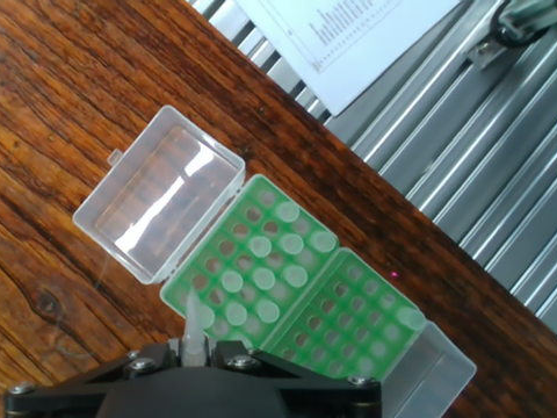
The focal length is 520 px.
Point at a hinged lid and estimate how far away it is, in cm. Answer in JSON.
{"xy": [165, 191], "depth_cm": 49.5}
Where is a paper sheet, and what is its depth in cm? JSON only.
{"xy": [340, 40], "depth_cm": 54.2}
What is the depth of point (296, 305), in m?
0.401
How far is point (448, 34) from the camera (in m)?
0.556
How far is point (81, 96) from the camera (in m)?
0.517
